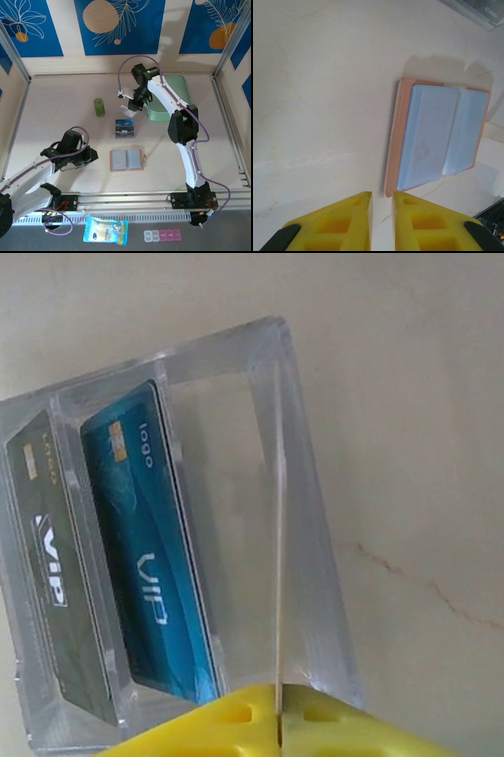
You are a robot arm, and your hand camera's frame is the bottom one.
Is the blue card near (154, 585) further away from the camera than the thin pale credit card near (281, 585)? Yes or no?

No

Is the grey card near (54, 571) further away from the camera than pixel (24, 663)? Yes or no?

No

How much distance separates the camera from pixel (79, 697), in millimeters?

180 mm

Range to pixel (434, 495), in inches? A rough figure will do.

7 in

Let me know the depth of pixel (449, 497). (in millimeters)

185 mm

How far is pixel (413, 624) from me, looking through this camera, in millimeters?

189 mm

